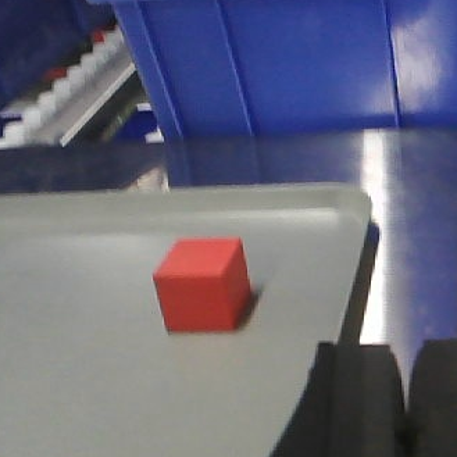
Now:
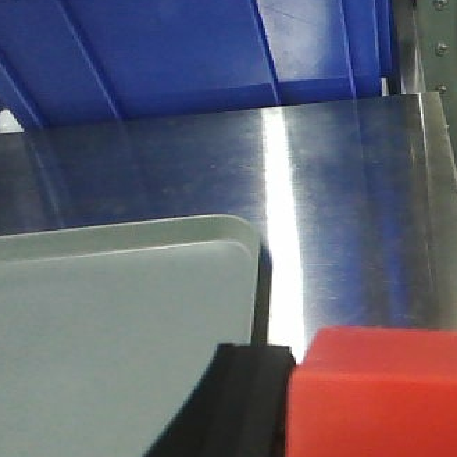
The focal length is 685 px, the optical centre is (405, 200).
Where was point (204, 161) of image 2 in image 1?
[324, 161]
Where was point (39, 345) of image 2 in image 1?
[151, 274]
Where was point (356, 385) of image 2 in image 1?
moved
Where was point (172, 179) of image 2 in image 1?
[293, 172]
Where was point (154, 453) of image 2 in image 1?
on the gripper
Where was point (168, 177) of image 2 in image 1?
[289, 170]
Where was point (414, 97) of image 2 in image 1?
out of view
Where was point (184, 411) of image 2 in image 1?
on the gripper
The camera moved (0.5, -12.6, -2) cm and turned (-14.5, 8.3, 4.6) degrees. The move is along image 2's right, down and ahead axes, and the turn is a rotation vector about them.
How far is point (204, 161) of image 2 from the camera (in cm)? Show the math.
Match in image 1: (324, 161)
Lens distortion: small
With the camera's turn undone = (324, 161) rotated by (14.5, -8.3, -4.6) degrees = (204, -12)
Parallax in y = -12 − 161 = -173 px
Pixels from centre = -12 − 200 = -212 px
Depth = (focal length × move down − pixels from centre × move ahead) / parallax = (685 × (-12.6) − (-212) × (-2)) / (-173) = (-8631 − 424) / (-173) = -9055 / (-173) = 52.3 cm
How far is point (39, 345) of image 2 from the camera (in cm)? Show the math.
Match in image 1: (151, 274)
Lens distortion: small
With the camera's turn undone = (151, 274) rotated by (14.5, -8.3, -4.6) degrees = (30, 125)
Parallax in y = 125 − 345 = -220 px
Pixels from centre = 125 − 200 = -75 px
Depth = (focal length × move down − pixels from centre × move ahead) / parallax = (685 × (-12.6) − (-75) × (-2)) / (-220) = (-8631 − 150) / (-220) = -8781 / (-220) = 39.9 cm
